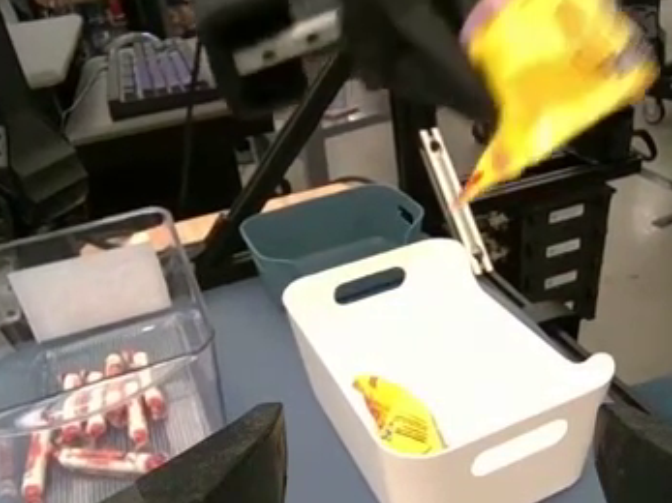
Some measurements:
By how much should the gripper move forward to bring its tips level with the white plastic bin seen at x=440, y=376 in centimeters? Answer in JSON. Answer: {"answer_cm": 32.5}
